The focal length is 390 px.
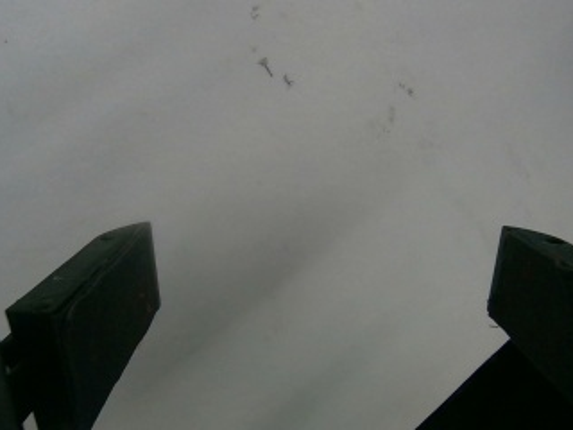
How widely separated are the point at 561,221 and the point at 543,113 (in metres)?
0.062

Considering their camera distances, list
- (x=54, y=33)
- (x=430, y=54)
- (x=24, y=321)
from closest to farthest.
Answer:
(x=24, y=321) → (x=54, y=33) → (x=430, y=54)

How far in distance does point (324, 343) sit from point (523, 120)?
0.154 metres

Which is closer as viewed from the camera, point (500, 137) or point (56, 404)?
point (56, 404)

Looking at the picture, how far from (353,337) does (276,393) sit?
4.5 centimetres

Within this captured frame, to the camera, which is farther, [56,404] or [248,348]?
[248,348]

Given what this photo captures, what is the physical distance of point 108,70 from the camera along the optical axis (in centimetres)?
13.9

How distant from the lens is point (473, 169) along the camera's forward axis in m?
0.197

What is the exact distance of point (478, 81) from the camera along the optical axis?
0.191 meters

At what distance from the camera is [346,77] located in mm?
170

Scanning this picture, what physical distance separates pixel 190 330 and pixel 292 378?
0.179 ft

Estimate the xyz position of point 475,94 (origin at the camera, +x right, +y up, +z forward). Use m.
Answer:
(0.093, 0.059, 0.191)

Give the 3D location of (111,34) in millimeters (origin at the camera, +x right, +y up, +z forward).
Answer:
(-62, 64, 137)

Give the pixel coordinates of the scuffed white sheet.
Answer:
(278, 160)

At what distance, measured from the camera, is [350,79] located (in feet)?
0.559

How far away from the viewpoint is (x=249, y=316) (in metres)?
0.169

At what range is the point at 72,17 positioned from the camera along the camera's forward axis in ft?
0.433

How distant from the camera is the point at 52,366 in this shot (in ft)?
0.198
